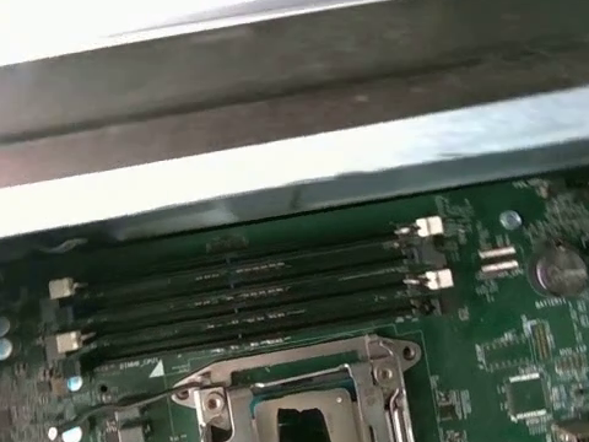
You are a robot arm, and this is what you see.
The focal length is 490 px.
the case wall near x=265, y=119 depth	5.4 cm
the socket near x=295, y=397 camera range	18.8 cm
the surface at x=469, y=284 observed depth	20.5 cm
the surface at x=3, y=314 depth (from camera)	19.1 cm
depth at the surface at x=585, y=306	20.8 cm
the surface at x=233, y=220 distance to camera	19.8 cm
